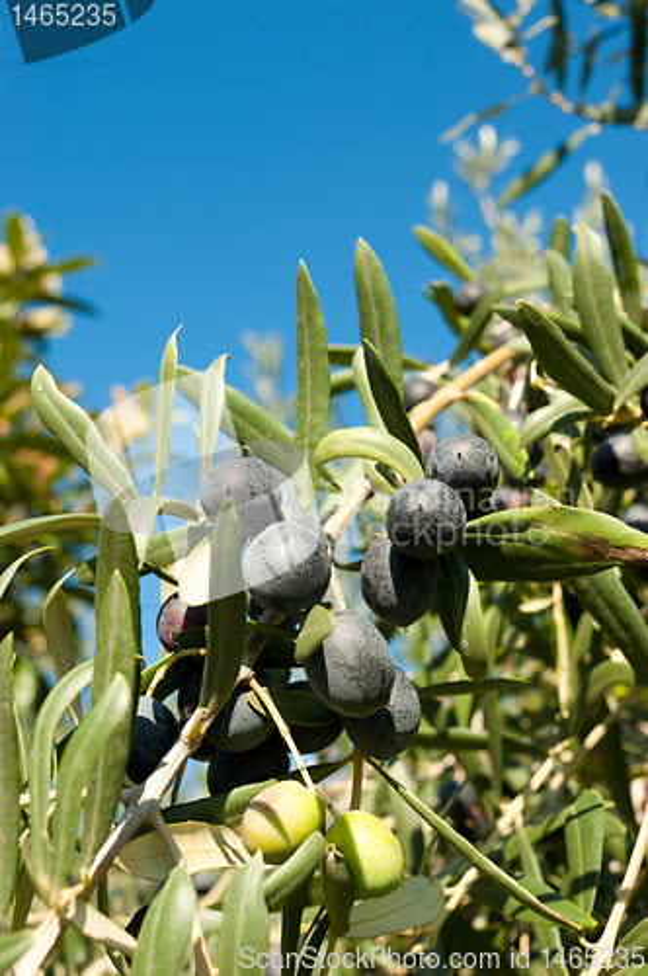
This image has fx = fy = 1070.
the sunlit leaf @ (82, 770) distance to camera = 8 in
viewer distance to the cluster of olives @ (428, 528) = 10 in
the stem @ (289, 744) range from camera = 10 in
